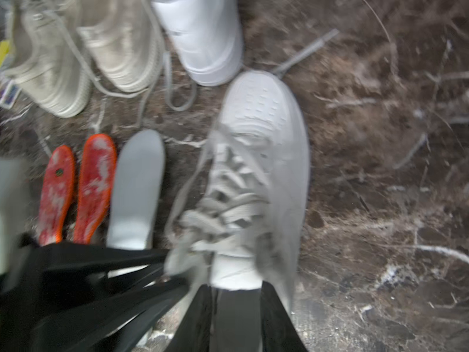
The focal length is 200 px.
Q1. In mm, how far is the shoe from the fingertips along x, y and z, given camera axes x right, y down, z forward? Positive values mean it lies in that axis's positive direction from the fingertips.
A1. [27, -94, 91]

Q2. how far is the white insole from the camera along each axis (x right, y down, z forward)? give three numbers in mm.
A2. [-132, 7, 274]

